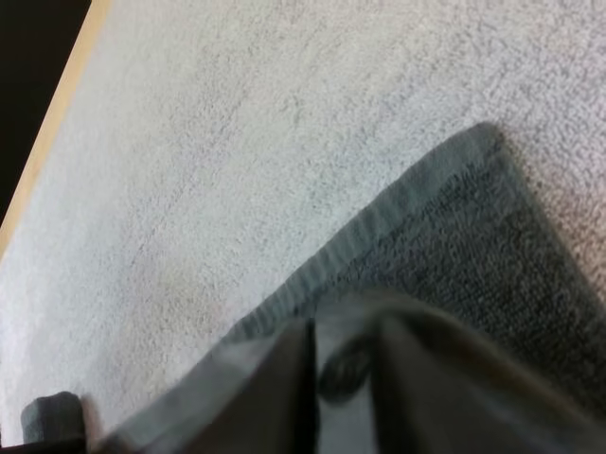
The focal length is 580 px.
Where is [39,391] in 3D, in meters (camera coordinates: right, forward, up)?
(-0.238, 0.513, -0.137)

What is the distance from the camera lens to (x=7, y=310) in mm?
618

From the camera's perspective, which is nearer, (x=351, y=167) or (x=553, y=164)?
(x=553, y=164)

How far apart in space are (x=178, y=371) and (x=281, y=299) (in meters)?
0.102

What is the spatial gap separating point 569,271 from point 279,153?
136 millimetres

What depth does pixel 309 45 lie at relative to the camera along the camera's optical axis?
0.241m

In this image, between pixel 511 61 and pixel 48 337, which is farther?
pixel 48 337

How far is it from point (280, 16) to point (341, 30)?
0.150ft

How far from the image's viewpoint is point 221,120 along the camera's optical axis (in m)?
0.292

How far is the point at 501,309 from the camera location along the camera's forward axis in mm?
172

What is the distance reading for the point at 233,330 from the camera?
0.914 feet

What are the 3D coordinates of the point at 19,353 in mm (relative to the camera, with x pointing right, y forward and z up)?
(-284, 569, -115)

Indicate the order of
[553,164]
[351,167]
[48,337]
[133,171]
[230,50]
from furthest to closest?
[48,337] > [133,171] > [230,50] > [351,167] > [553,164]

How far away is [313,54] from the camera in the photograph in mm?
239

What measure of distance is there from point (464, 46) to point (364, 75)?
0.144ft

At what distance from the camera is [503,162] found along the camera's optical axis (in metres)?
0.170

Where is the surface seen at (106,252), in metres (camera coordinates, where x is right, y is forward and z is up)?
(-0.142, 0.404, -0.011)

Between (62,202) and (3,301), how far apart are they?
22.0cm

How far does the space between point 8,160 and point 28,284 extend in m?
0.165

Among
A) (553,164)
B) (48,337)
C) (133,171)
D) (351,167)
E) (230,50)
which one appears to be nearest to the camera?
(553,164)

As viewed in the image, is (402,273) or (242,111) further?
(242,111)

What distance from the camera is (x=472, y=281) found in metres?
0.180

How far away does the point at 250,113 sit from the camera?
27.3 centimetres
